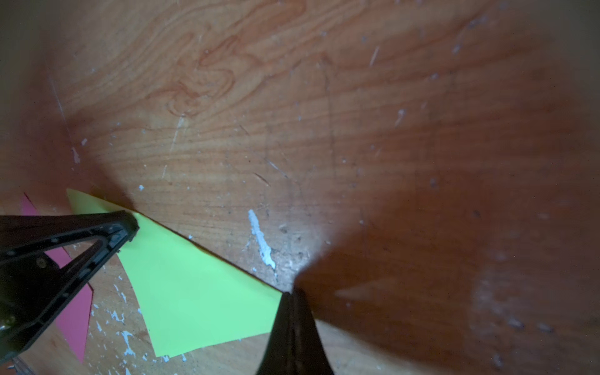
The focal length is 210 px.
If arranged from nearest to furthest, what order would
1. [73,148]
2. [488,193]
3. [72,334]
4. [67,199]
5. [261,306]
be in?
[488,193], [261,306], [73,148], [67,199], [72,334]

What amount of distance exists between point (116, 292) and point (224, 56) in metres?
0.199

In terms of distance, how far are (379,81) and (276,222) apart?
64 mm

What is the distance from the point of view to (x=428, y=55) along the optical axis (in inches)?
2.40

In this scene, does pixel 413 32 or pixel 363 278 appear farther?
pixel 363 278

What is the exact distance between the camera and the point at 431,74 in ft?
0.201

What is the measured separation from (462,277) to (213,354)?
145mm

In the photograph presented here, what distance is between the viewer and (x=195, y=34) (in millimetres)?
94

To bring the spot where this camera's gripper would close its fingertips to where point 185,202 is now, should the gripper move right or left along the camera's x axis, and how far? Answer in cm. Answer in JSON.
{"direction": "left", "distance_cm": 6.2}

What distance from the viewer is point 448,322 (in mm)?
72

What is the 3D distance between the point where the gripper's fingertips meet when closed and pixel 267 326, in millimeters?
26

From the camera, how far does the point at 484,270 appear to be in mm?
65

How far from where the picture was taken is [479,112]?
0.058m

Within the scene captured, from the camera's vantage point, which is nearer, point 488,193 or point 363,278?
point 488,193

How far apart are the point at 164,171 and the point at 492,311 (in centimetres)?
15.3

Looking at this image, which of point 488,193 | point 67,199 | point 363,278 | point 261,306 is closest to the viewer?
point 488,193

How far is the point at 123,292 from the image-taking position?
0.170 metres

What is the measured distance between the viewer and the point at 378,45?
0.215 feet

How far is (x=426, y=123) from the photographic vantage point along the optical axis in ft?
0.211

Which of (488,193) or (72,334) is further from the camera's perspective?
(72,334)

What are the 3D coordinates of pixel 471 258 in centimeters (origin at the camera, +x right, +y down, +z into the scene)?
(5.5, 2.2, 6.6)

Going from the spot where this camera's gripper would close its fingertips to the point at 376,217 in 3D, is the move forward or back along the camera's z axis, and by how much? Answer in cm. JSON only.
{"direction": "back", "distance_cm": 2.0}

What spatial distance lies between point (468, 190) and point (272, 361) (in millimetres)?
74

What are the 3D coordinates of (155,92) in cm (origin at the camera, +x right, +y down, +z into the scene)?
(-7.4, -4.6, 11.1)

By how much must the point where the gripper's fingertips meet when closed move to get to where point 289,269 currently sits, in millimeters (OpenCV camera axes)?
(-3, -15, 0)

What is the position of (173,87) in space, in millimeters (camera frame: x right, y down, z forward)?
(-61, -45, 105)
